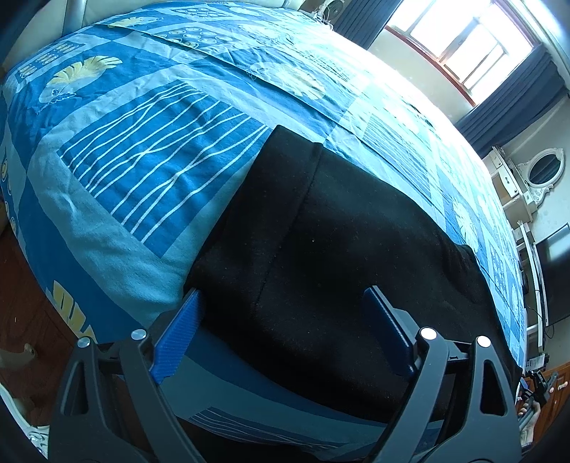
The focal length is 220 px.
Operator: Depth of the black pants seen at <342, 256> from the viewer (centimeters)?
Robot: Somewhere near 14 cm.
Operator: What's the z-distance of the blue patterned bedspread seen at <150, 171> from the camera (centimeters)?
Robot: Its depth is about 13 cm.
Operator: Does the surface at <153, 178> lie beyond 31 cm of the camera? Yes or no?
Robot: No.
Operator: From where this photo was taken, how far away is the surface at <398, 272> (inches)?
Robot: 6 in.
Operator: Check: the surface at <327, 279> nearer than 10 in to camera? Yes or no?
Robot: Yes.
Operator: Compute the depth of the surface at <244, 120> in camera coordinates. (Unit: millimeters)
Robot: The camera is 192 mm from the surface at <244, 120>.
